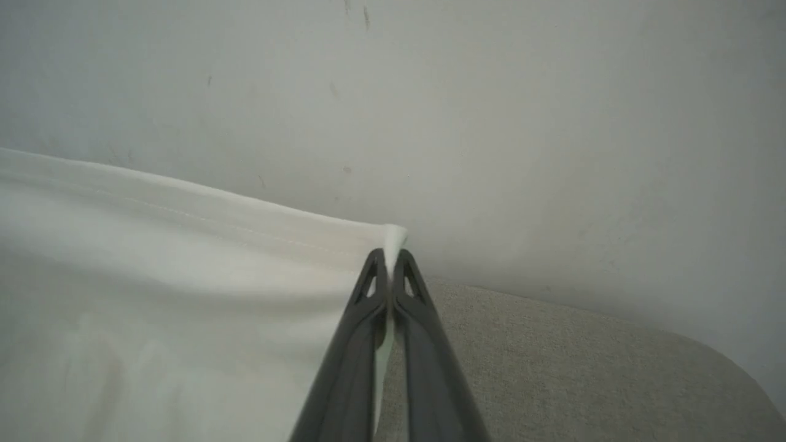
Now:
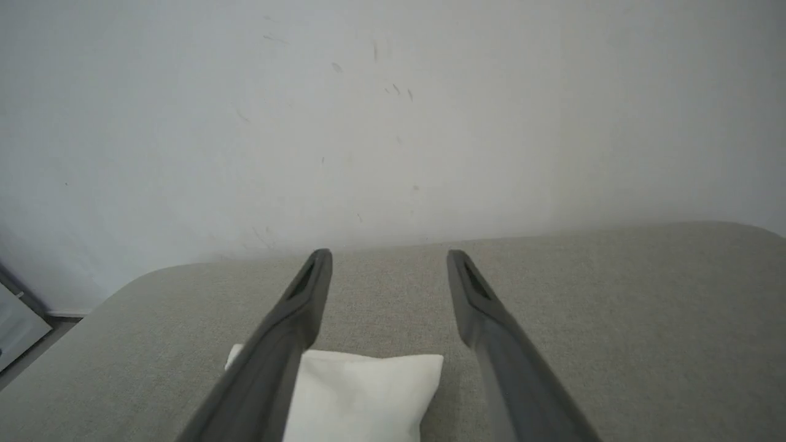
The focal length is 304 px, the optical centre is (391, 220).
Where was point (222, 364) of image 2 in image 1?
out of view
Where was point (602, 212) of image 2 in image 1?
[555, 247]
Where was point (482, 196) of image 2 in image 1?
[409, 188]
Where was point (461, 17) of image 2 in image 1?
out of view
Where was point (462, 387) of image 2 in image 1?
out of view
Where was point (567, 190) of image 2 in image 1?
[523, 211]
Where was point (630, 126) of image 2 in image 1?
[646, 153]
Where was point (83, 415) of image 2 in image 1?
out of view
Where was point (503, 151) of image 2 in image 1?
[454, 134]
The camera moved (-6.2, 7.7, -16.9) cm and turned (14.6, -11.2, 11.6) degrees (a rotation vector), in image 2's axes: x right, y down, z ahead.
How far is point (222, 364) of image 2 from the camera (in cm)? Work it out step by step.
Same point in image 1: out of view, so can't triangulate
Depth ≈ 33.3 cm
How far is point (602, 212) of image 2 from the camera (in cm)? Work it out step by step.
Same point in image 1: (555, 247)
Lens distortion: small
With the camera's turn undone = (555, 247) rotated by (-14.6, 11.2, -11.6) degrees = (664, 290)
Shift in y = 290 - 212 = 78 px
Pixels from centre = 290 - 220 = 70 px
Depth = (focal length · move down - pixels from centre · move ahead) / shift = (304 · 7.7 - 70 · (-16.9)) / 78 = (2340.8 - (-1183)) / 78 = 3523.8 / 78 = 45.2 cm
